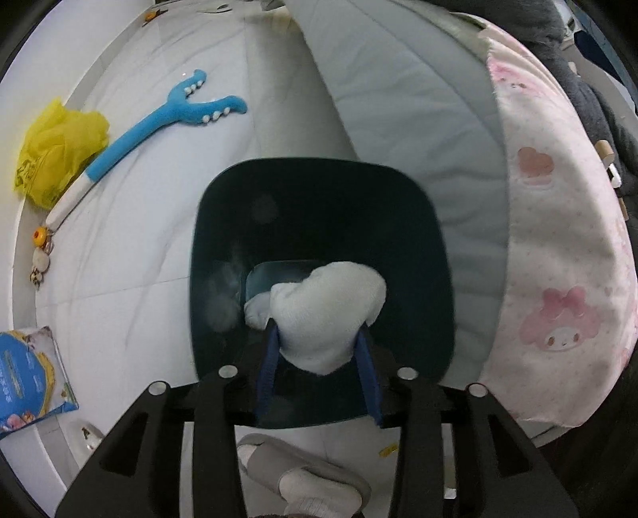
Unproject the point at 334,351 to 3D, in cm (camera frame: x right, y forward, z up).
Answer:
(0.8, 10.9, -4.0)

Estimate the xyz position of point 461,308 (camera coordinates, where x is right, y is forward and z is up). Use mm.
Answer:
(131, 193, -40)

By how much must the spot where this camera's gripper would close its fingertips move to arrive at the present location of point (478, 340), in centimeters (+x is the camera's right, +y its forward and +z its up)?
(13.6, 3.7, -2.9)

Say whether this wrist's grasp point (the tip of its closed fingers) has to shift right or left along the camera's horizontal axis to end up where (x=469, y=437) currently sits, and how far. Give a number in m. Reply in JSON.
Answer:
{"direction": "right", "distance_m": 0.044}

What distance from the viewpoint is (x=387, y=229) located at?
11.61 inches

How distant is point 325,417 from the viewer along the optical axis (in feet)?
0.523

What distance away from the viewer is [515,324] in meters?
0.133

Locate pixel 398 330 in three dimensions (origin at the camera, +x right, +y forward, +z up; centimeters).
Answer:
(10.2, 29.0, -8.3)

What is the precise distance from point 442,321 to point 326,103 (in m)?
0.661

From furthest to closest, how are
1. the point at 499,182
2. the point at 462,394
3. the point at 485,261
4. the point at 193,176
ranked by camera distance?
the point at 193,176 > the point at 485,261 > the point at 499,182 > the point at 462,394

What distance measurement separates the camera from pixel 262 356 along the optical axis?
0.088 metres

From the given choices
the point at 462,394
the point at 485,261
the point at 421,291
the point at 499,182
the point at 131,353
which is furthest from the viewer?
the point at 131,353

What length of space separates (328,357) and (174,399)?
72mm

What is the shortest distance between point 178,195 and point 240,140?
200 millimetres

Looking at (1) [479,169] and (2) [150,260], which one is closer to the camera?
(1) [479,169]

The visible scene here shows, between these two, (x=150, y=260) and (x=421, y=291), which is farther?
(x=150, y=260)

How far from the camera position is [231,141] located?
516 mm

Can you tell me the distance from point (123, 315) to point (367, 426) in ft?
1.792

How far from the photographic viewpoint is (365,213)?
29.9 centimetres

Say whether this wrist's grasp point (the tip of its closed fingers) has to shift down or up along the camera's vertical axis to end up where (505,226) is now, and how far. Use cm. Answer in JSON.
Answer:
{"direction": "up", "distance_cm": 6.3}

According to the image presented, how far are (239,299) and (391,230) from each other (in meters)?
0.251

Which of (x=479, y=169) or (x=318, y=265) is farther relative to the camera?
(x=318, y=265)

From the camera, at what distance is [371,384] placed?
0.078m

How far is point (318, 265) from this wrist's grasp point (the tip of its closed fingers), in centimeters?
34.3

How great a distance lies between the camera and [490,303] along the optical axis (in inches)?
6.28

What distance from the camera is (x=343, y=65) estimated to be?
30.6cm
